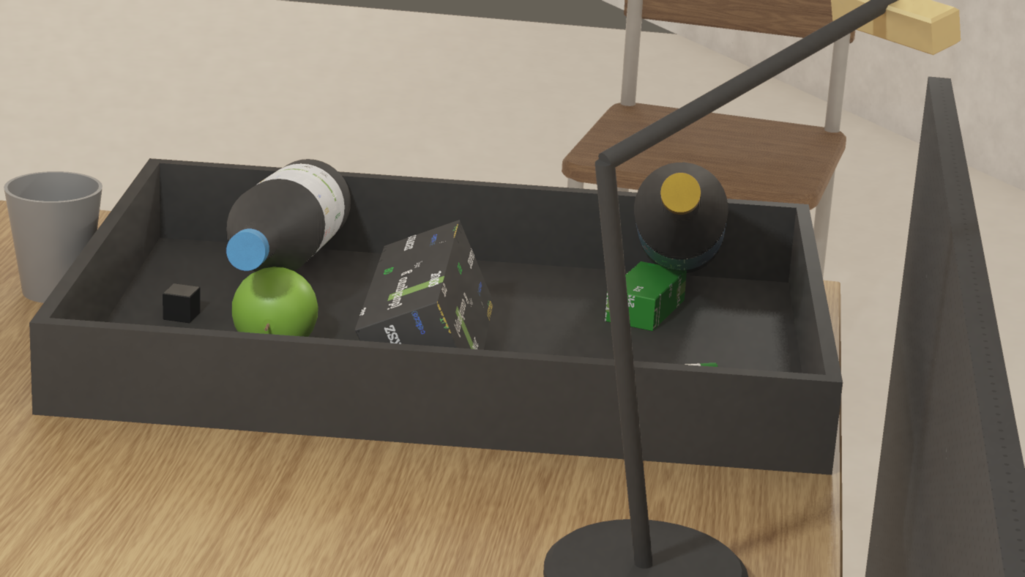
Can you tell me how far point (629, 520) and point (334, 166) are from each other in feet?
11.841

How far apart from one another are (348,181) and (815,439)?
1.835 feet

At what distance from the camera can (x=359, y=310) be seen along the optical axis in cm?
184.0

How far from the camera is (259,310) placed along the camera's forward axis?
1.708 metres

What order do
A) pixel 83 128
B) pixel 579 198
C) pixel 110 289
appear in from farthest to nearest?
pixel 83 128, pixel 579 198, pixel 110 289

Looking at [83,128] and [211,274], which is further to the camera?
[83,128]

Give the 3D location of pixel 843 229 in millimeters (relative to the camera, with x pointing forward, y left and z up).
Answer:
(4790, -735, 131)

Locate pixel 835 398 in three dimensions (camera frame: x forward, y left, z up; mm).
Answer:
(1572, -236, -80)

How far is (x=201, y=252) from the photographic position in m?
1.950

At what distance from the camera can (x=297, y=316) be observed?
5.622ft

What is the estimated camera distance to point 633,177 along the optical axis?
11.840ft

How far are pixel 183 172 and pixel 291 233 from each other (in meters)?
0.266

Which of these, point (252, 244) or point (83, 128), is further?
point (83, 128)

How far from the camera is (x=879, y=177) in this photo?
5154mm

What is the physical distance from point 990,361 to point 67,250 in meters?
0.835

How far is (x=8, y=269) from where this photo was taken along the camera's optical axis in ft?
6.217

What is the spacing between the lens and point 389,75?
576.4cm
